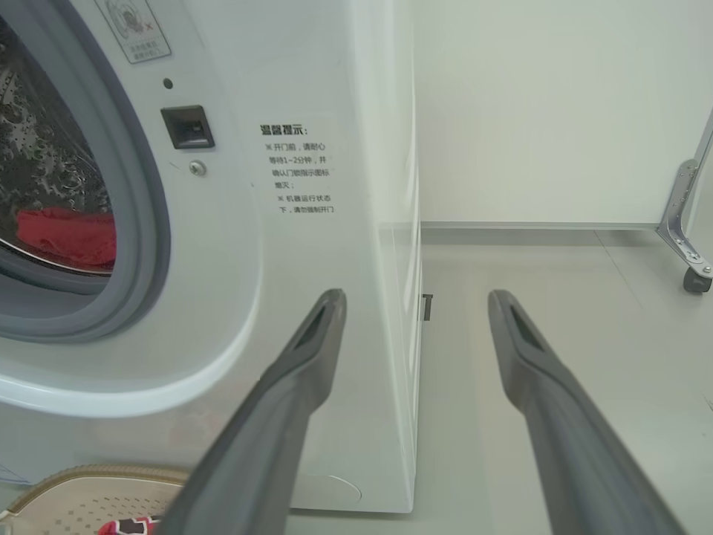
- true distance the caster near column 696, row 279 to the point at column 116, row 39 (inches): 39.4
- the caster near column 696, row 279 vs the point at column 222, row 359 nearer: point at column 222, row 359
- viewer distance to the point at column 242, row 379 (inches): 12.0
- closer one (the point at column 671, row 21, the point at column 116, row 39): point at column 116, row 39
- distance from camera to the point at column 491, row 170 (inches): 32.9
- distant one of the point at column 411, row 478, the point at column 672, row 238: point at column 672, row 238
